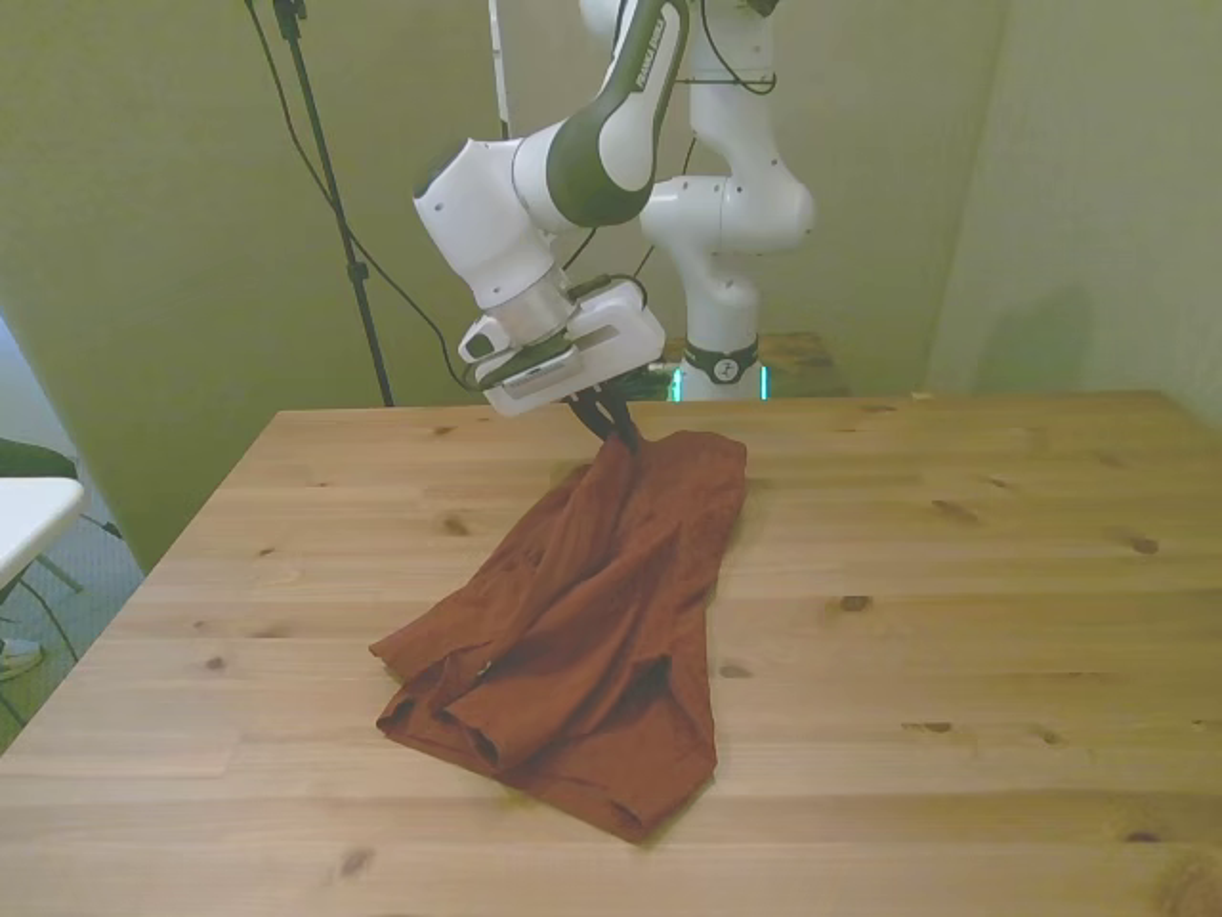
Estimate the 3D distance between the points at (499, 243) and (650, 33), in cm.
22.9
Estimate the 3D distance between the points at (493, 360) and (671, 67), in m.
0.32
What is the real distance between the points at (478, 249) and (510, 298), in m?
0.06
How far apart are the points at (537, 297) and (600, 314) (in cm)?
6.1
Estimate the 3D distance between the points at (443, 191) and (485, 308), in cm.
11.5
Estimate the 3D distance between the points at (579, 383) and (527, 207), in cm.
17.6
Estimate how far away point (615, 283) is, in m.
0.70
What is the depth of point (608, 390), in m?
0.78
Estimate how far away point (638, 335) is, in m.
0.72
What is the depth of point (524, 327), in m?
0.70
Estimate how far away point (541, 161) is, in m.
0.65
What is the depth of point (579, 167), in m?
0.62
